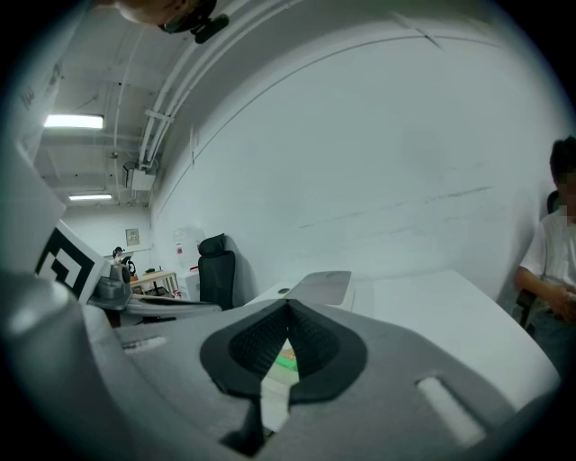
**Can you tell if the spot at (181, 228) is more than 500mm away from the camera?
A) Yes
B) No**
A)

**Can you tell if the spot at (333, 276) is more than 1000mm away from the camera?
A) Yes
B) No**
B)

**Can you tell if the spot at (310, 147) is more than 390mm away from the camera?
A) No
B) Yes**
B)

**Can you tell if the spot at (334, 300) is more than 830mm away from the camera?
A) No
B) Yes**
A)

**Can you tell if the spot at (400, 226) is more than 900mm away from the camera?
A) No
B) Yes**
A)

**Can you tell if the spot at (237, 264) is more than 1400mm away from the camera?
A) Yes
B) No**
B)

